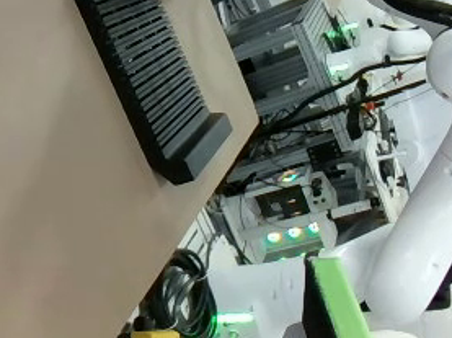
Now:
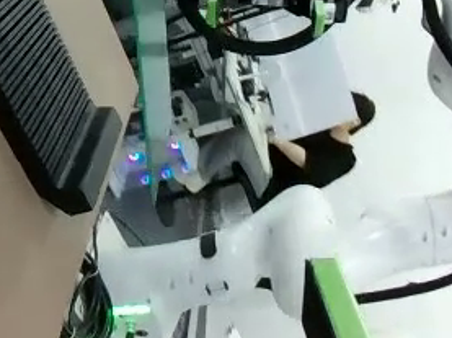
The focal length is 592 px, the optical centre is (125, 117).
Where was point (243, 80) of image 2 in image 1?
[382, 160]
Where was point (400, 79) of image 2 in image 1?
out of view
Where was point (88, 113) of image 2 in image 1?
[202, 114]
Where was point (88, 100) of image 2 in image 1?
[203, 105]
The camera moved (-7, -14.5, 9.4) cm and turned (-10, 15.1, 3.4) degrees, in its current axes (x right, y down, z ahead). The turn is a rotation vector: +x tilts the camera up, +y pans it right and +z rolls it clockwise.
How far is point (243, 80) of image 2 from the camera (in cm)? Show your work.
Match in image 1: (382, 160)
Lens distortion: too large to triangulate
Estimated depth ≈ 277.9 cm
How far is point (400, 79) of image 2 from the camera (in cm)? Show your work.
Match in image 1: out of view, so can't triangulate
Estimated depth ≈ 441.5 cm
